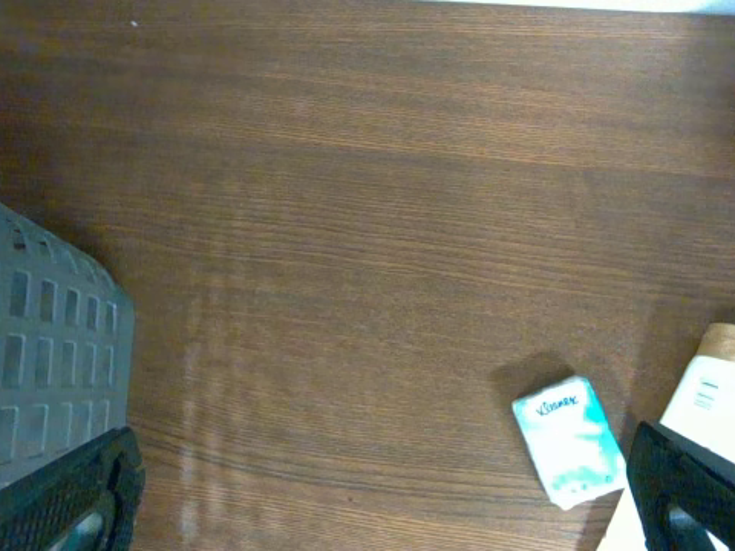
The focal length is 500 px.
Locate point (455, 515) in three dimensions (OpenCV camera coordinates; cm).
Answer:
(6.3, 17.2, 35.2)

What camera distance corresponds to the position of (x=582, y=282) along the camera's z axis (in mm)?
376

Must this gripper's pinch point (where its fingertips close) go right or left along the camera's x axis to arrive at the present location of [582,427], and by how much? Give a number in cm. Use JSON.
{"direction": "right", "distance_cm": 14.1}

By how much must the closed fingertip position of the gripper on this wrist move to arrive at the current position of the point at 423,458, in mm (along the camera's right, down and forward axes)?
(38, 100, 268)

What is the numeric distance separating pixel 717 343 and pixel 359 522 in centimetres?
28.0

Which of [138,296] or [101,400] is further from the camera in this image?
[138,296]

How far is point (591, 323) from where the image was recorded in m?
0.368

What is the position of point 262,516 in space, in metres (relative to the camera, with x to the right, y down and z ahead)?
(-0.077, 0.178, 0.368)

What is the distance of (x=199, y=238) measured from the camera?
42.3 cm

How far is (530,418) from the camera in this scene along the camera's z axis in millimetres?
337

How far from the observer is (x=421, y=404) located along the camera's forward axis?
0.371m

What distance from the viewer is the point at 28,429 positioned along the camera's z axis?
277 millimetres

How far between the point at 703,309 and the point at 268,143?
37.3 cm

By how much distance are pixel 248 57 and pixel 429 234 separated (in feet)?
0.773

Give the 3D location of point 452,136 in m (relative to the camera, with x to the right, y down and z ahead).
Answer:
(0.072, -0.116, 0.415)

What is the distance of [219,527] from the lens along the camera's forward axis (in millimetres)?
370

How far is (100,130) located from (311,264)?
0.237 meters

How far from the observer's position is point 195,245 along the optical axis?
0.421m

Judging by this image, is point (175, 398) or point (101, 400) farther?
point (175, 398)

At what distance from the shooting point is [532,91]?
41.5cm

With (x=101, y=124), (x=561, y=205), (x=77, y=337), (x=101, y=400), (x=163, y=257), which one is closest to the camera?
(x=77, y=337)

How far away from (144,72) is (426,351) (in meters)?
0.361

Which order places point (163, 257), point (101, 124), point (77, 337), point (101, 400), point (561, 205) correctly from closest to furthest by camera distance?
point (77, 337) → point (101, 400) → point (561, 205) → point (163, 257) → point (101, 124)

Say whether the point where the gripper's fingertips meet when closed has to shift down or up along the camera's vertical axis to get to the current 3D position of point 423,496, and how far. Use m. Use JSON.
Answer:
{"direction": "down", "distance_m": 0.126}

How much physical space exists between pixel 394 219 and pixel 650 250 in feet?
0.660

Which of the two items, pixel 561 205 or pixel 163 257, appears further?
pixel 163 257

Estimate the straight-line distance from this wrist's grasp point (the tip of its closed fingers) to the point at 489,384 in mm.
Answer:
291
